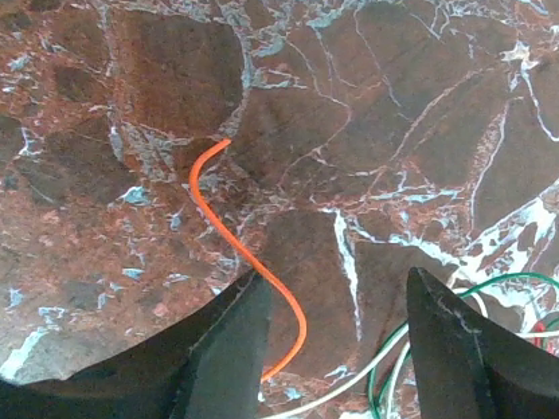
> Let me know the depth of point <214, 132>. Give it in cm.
about 15.0 cm
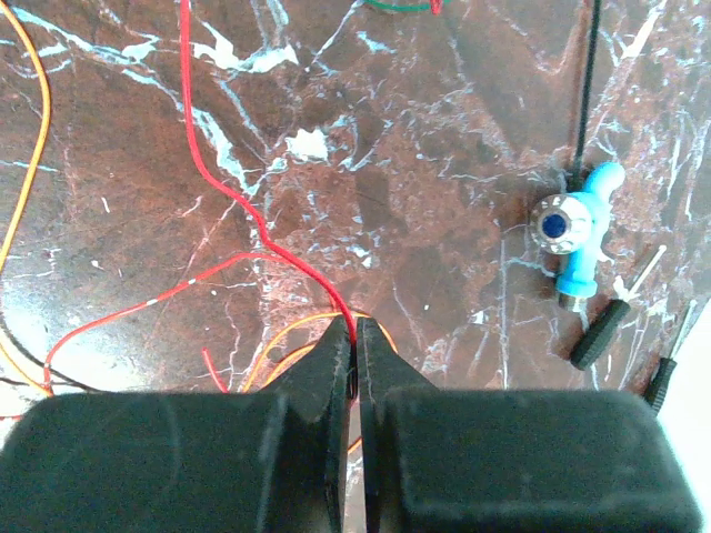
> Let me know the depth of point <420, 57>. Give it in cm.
about 21.6 cm
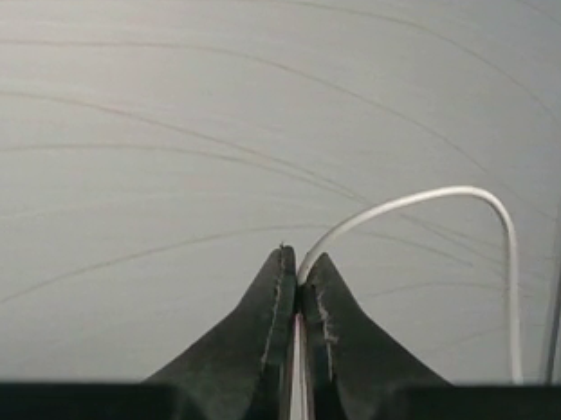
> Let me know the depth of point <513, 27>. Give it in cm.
about 74.6 cm
